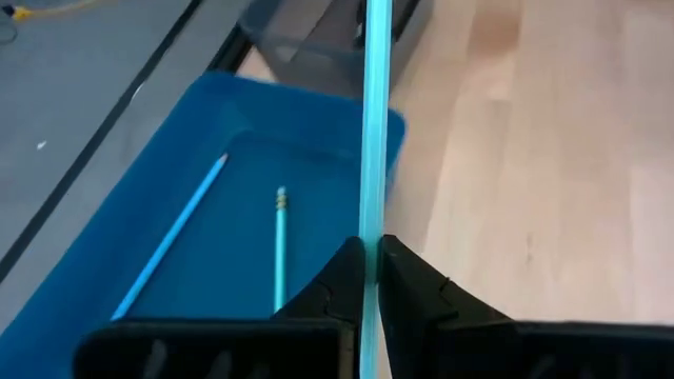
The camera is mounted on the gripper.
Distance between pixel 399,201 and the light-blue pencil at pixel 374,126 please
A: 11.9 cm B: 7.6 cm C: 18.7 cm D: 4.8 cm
C: 18.7 cm
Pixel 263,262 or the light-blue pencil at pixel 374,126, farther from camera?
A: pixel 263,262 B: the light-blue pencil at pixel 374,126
A: pixel 263,262
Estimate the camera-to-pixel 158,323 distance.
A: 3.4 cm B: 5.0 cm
A: 3.4 cm
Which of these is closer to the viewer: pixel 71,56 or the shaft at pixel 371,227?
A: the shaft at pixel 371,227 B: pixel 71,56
A: the shaft at pixel 371,227
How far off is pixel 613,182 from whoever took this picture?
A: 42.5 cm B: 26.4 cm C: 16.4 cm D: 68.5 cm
B: 26.4 cm
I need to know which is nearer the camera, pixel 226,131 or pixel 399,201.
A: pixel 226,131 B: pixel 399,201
B: pixel 399,201
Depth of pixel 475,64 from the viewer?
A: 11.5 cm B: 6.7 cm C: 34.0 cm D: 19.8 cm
C: 34.0 cm
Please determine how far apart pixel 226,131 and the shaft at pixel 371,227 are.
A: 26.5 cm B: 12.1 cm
A: 26.5 cm
